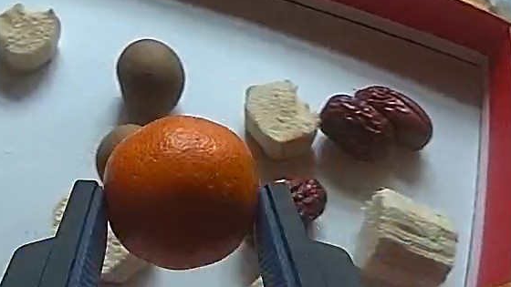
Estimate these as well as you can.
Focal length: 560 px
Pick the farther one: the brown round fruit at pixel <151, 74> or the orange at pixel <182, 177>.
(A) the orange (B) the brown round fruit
B
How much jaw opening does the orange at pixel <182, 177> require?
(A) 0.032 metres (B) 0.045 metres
A
